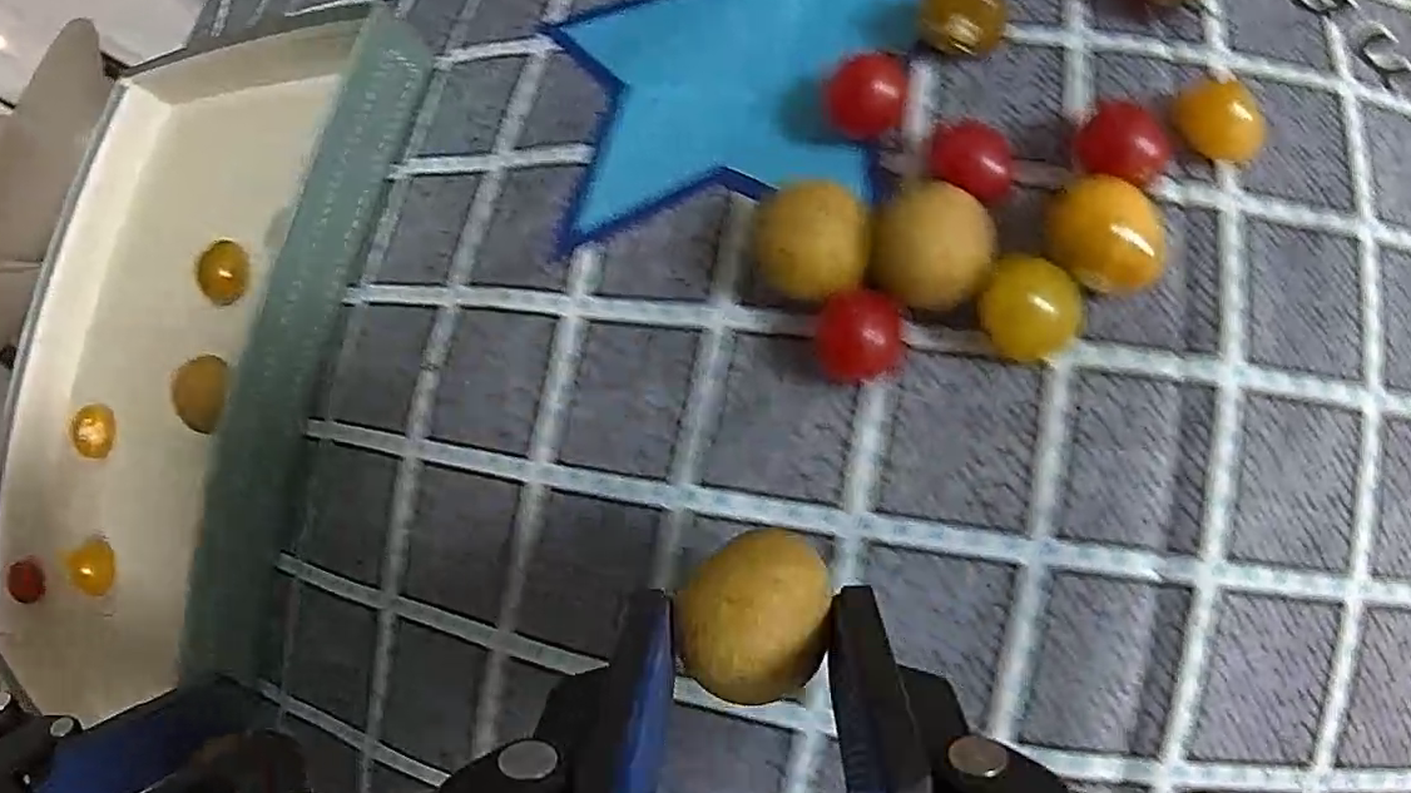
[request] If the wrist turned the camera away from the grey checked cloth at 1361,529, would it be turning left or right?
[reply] Left.
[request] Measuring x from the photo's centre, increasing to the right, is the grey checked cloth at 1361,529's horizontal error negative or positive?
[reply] Positive.
